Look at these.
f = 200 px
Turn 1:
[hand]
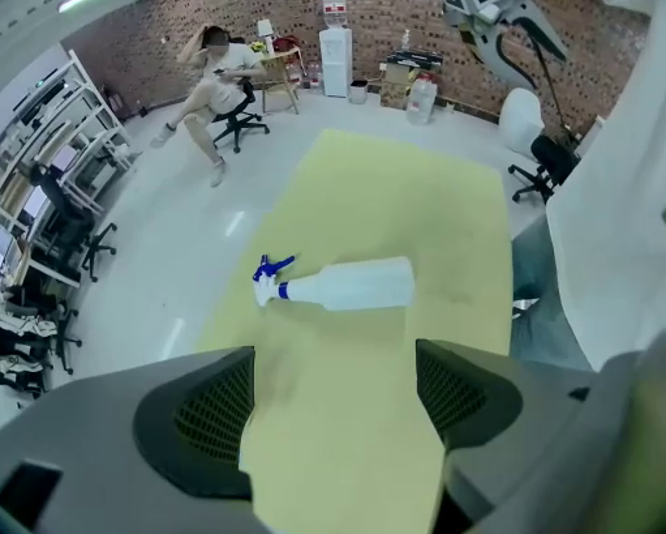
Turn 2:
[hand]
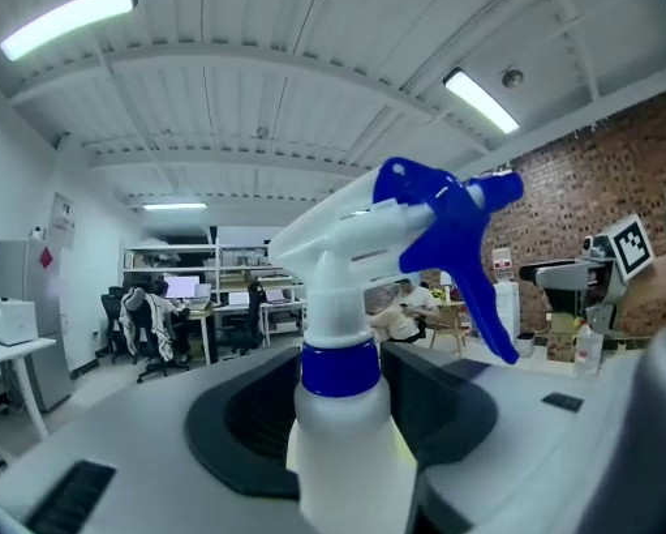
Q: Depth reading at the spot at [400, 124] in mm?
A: 2048 millimeters.
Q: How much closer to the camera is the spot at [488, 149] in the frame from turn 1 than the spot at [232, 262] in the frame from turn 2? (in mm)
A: 2297 millimeters.
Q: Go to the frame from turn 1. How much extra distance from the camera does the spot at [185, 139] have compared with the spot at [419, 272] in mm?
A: 1667 millimeters.
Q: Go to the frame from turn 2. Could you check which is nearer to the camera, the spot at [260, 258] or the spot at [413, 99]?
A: The spot at [413, 99].
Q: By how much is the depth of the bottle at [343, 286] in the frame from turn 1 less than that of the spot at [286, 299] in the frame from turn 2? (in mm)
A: 3405 millimeters.
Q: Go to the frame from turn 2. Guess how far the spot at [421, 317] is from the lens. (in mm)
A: 2147 millimeters.
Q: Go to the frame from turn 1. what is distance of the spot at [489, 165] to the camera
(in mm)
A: 1462 millimeters.
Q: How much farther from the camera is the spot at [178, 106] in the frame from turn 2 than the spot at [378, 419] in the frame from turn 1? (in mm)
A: 1059 millimeters.
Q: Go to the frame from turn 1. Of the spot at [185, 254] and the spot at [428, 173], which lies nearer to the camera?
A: The spot at [428, 173].
